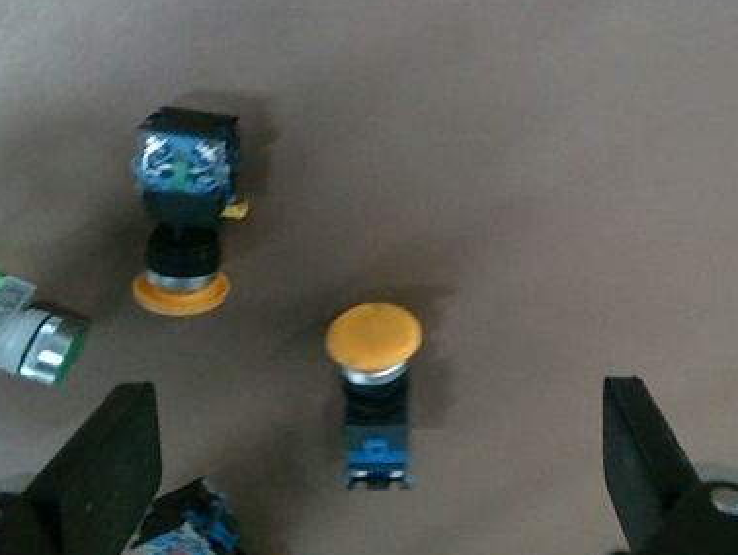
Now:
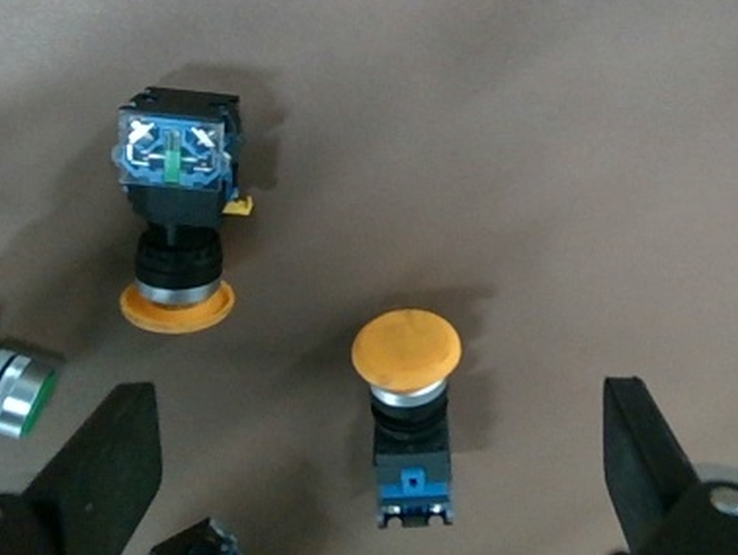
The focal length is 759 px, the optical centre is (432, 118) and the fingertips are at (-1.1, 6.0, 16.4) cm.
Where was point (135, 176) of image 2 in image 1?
[149, 183]
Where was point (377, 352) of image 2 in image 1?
[347, 338]
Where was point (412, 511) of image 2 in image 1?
[375, 475]
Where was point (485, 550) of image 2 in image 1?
[439, 513]
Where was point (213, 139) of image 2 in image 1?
[216, 154]
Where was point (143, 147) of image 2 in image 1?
[157, 159]
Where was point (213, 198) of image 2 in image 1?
[213, 203]
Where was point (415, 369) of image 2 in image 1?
[379, 352]
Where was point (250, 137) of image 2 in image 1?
[247, 152]
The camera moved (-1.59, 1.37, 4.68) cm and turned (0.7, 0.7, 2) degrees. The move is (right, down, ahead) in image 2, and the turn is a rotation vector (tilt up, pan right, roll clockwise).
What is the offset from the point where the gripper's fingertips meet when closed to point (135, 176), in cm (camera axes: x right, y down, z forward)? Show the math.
In image 1: (149, 183)
Lens distortion: small
Corrected for the turn = (149, 183) rotated by (-0.7, -0.7, -2) degrees = (141, 203)
Disparity in y = 203 − 176 = 27 px
Pixels from centre = 203 − 118 = 85 px
Depth = (focal length × move down − pixels from centre × move ahead) / disparity = (759 × 1.37 − 85 × 4.68) / 27 = (1039.83 − 397.8) / 27 = 642.03 / 27 = 23.8 cm
Right of the camera = (x − centre x) × depth / focal length = (135 − 432) × 23.8 / 759 = -9.3 cm
Down from the camera = (y − centre y) × depth / focal length = (176 − 118) × 23.8 / 759 = 1.8 cm
From the fingertips = (right, down, depth) − fingertips = (-9.3, 1.8, 23.8) − (-1.1, 6.0, 16.4) = (-8.2, -4.2, 7.4) cm
Would closing now pinch that exact spot? no
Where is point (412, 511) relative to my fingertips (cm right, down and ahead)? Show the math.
In image 1: (375, 475)
Lens distortion: small
Corrected for the turn = (375, 475) rotated by (-0.7, -0.7, -2) degrees = (378, 489)
Disparity in x = 378 − 412 = -34 px
Pixels from centre = 378 − 432 = -54 px
Depth = (focal length × move right − pixels from centre × move ahead) / disparity = (759 × (-1.59) − (-54) × 4.68) / (-34) = (-1206.81 − (-252.72)) / (-34) = -954.09 / (-34) = 28.1 cm
Right of the camera ≈ -0.7 cm
Down from the camera ≈ 14.7 cm
From the fingertips = (right, down, depth) − fingertips = (-0.7, 14.7, 28.1) − (-1.1, 6.0, 16.4) = (0.4, 8.7, 11.7) cm
Would closing now pinch that exact spot? no
